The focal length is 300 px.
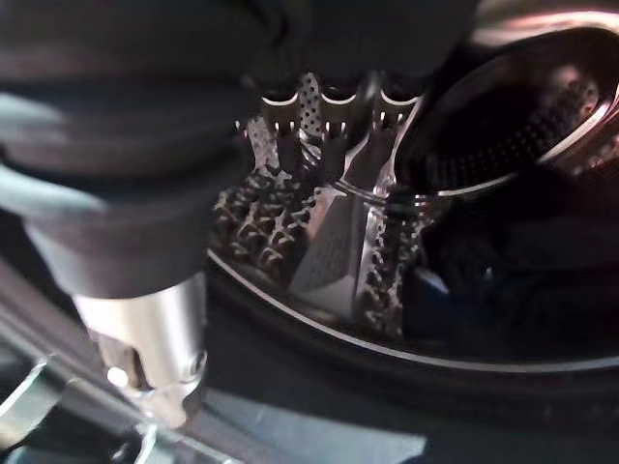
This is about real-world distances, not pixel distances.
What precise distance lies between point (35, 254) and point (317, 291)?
0.790 ft

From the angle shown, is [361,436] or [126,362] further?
[361,436]

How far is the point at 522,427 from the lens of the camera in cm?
15.0

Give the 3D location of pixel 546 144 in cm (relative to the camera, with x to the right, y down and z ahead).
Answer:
(40.3, -16.4, 49.0)

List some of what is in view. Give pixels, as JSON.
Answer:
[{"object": "drum", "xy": [338, 233]}]

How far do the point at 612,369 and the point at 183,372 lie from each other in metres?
0.196

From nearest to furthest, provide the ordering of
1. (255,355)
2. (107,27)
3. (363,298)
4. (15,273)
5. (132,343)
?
1. (107,27)
2. (132,343)
3. (15,273)
4. (255,355)
5. (363,298)

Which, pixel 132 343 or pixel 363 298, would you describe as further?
pixel 363 298

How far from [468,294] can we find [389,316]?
0.283ft

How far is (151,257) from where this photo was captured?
0.197ft

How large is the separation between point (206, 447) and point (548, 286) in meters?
0.269

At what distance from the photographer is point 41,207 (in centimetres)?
5.0

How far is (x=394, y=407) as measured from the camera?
164 mm

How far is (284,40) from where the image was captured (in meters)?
0.062

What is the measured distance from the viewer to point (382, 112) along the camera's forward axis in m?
0.125

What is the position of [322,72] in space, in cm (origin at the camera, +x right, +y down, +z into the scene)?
(0.7, -4.1, 7.3)

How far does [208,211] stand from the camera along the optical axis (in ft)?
0.208

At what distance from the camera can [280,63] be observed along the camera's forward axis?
0.068 metres
